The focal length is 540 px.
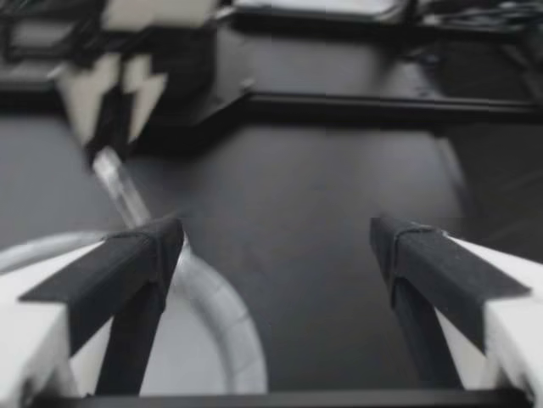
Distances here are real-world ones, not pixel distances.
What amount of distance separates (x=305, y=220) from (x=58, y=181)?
22.1cm

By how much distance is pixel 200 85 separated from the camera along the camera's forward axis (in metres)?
0.54

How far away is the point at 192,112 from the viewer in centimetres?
52.0

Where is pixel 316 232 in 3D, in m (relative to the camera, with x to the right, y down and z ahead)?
(0.025, 0.028, 0.482)

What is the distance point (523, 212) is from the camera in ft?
1.75

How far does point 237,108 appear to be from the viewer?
557mm

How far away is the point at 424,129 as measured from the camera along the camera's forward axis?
59.4 cm

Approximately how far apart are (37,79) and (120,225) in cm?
19.2

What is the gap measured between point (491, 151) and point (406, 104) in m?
0.10

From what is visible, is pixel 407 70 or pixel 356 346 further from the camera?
pixel 407 70

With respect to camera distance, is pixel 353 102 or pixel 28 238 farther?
pixel 353 102

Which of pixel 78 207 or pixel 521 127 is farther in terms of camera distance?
pixel 521 127

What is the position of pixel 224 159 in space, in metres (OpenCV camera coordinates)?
(-0.062, -0.040, 0.522)

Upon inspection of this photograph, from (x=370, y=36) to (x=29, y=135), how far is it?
0.42 metres

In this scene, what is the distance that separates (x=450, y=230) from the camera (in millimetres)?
506

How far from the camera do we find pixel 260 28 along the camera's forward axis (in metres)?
0.67

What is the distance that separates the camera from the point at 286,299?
1.424ft

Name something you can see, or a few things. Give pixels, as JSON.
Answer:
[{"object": "fork", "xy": [123, 191]}]
